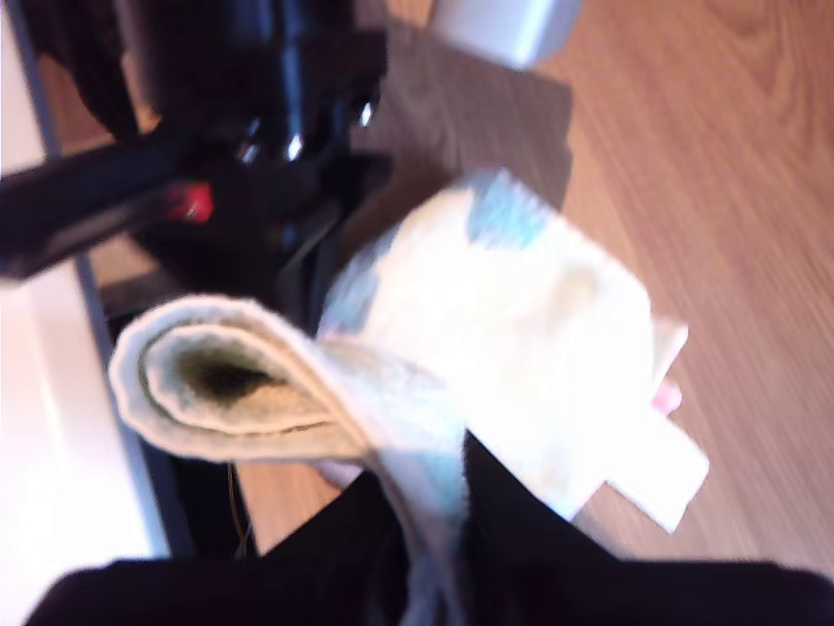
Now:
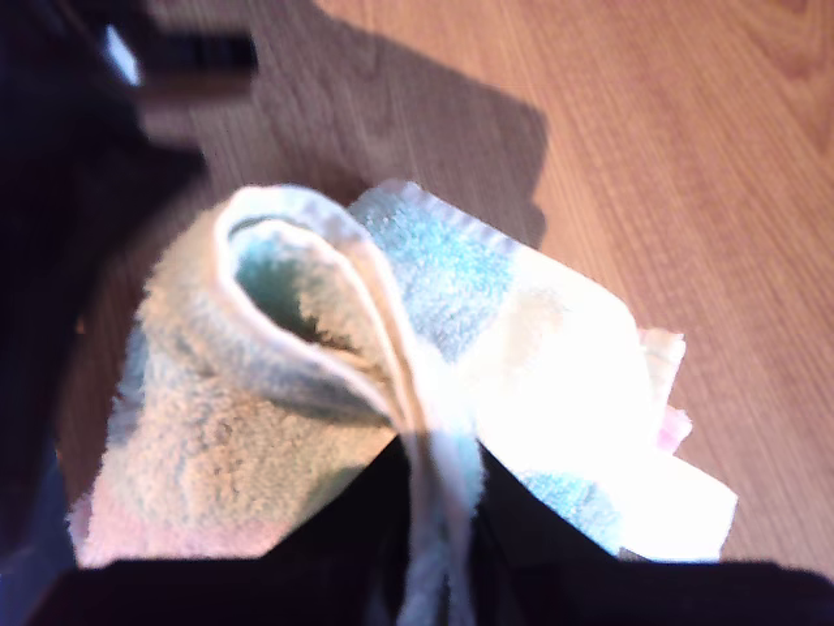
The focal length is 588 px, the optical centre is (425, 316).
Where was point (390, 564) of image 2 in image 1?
on the gripper
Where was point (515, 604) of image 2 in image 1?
on the gripper
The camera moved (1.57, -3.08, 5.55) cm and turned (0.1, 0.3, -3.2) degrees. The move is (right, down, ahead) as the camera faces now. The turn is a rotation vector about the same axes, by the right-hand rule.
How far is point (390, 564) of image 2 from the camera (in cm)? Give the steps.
Same point in image 1: it moves with the camera, so can't triangulate
Depth ≈ 8.6 cm
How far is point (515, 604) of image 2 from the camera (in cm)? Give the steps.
Same point in image 1: it moves with the camera, so can't triangulate
Depth ≈ 7.2 cm
